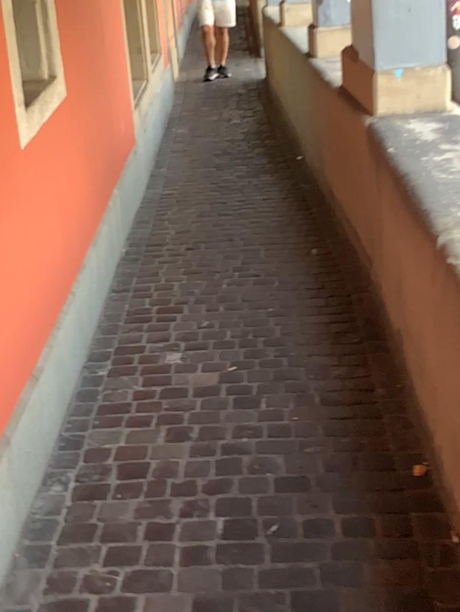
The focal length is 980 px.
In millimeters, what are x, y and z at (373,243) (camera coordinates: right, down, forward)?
(555, -244, 3813)

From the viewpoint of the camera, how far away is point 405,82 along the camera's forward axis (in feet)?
12.9

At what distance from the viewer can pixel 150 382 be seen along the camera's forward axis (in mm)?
3343

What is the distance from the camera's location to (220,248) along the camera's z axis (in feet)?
15.2

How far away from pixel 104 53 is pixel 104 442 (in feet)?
7.48

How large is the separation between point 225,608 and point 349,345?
1467mm

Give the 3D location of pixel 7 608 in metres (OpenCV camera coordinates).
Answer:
(-0.51, 0.68, 2.27)

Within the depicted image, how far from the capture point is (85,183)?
394 cm

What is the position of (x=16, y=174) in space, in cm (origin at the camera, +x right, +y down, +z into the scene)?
(-61, -37, 274)

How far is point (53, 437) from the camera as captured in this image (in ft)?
9.47

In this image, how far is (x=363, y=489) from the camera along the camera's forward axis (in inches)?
104

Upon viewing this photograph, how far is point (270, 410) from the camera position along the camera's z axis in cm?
310

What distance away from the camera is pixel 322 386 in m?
3.23

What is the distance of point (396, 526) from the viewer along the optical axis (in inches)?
97.7
